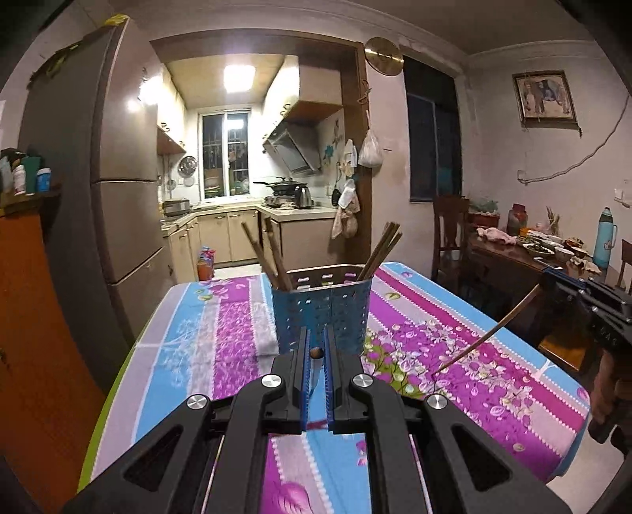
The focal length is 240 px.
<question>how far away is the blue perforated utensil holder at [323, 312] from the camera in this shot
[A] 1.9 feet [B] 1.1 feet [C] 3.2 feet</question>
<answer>[B]</answer>
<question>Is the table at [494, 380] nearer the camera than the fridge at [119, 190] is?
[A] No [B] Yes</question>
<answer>[B]</answer>
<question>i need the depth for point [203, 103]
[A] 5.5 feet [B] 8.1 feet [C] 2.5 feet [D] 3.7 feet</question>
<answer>[B]</answer>
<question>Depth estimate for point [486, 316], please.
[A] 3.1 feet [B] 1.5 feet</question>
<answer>[B]</answer>
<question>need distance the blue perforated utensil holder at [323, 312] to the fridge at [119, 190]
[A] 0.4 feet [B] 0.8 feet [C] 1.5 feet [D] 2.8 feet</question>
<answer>[D]</answer>
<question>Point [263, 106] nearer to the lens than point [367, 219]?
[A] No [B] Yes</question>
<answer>[A]</answer>
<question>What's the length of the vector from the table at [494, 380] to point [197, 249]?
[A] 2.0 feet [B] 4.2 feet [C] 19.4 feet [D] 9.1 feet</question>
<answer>[D]</answer>
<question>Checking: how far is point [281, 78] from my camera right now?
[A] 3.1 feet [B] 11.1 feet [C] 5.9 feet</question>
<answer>[C]</answer>
